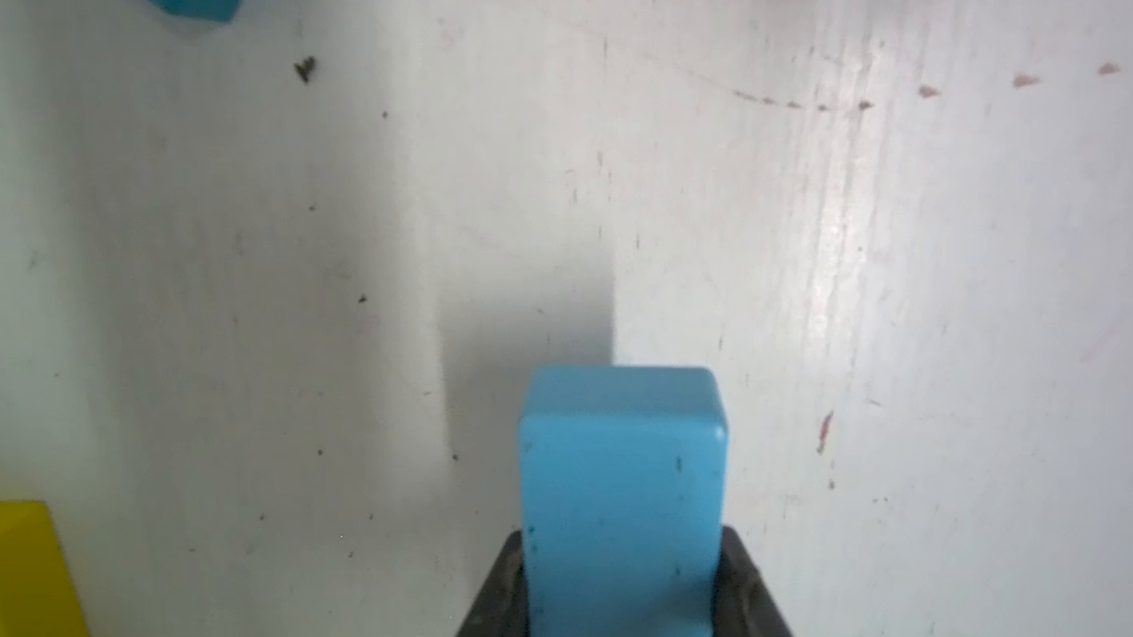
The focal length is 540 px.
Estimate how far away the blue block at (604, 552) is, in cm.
7.8
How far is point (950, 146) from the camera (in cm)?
10.5
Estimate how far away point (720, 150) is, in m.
0.104
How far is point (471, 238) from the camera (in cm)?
10.7
